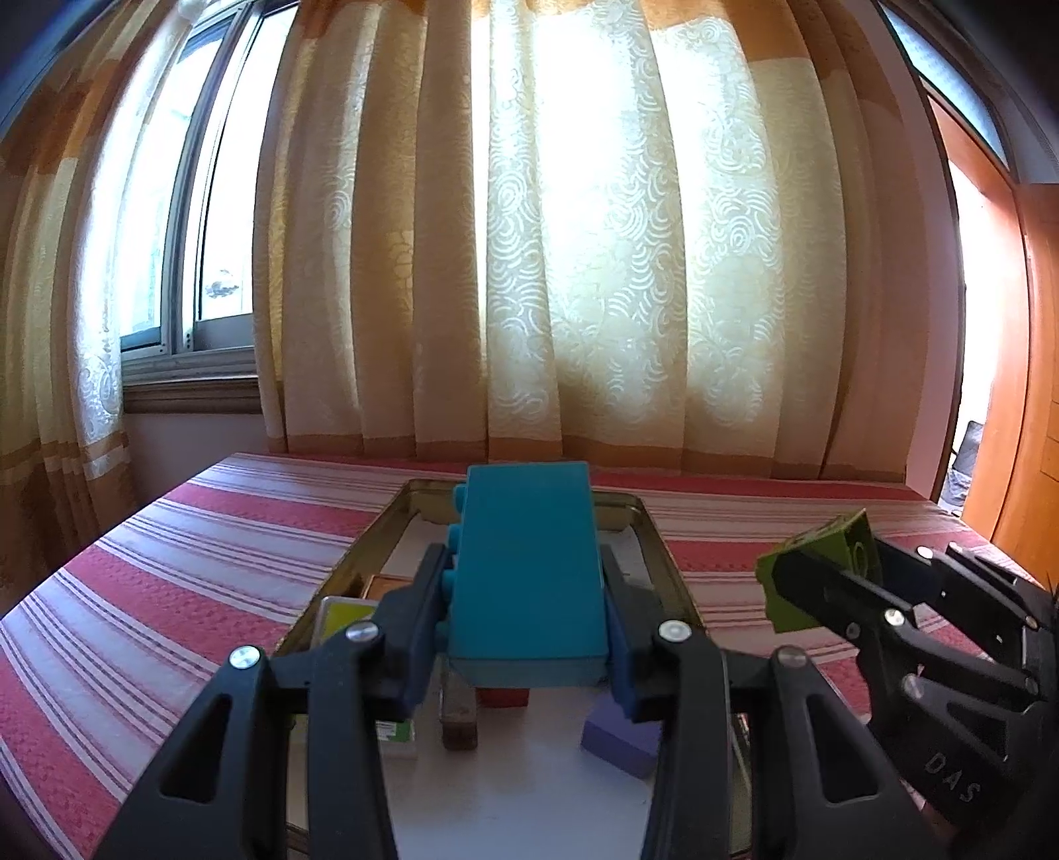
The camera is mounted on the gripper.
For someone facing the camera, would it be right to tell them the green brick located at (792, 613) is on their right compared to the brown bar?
No.
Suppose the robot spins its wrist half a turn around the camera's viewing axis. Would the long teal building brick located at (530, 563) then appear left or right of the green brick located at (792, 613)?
Right.
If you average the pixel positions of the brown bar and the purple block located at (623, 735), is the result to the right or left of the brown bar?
Right.
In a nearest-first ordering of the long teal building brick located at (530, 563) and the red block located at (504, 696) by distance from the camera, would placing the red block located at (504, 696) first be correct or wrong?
Wrong.
